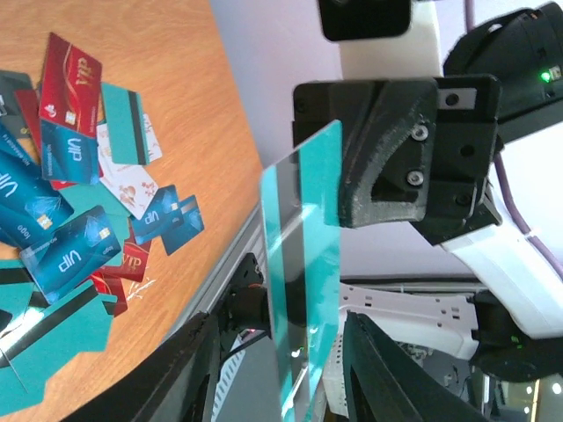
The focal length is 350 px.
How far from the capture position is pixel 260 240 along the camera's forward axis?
0.650 meters

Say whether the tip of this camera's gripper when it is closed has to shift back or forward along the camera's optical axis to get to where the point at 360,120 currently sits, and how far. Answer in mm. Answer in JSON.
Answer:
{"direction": "forward", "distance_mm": 45}

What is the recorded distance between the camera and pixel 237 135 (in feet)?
1.976

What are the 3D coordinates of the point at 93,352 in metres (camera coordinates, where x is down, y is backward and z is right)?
(0.138, -0.325, -0.176)

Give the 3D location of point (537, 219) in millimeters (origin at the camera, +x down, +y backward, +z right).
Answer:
(19, -600, 455)

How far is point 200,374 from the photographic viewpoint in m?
0.083

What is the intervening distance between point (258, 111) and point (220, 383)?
48.0 cm

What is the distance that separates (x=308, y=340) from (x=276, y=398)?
2.148 feet

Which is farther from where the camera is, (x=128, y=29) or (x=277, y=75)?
(x=277, y=75)

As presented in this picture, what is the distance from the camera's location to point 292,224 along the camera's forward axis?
0.082 meters

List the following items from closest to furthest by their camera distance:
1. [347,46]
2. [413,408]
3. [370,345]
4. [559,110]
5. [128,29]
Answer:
1. [413,408]
2. [370,345]
3. [347,46]
4. [559,110]
5. [128,29]

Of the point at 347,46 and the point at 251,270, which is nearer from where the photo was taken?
the point at 347,46

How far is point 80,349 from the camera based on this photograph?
31.2 centimetres

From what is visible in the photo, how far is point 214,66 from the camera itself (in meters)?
0.548

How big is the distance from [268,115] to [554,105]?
51.1 centimetres

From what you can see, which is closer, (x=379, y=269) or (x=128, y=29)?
(x=128, y=29)

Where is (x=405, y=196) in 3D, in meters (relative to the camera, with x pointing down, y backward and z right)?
(-0.006, -0.162, 0.060)

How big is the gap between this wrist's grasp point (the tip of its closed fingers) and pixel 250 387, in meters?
0.556

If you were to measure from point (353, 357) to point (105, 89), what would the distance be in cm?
37.0

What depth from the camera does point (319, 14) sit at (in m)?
0.162

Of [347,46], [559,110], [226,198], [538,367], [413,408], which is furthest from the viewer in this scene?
[226,198]

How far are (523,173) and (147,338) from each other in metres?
0.613

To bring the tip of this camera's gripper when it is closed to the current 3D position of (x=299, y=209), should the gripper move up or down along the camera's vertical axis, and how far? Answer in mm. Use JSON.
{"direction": "up", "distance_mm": 34}

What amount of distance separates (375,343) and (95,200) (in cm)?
32.8

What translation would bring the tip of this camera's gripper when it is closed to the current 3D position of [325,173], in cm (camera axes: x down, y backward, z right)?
(-4.4, -0.4, 1.3)

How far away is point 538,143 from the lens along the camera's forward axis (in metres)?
0.529

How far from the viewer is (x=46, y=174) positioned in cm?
29.0
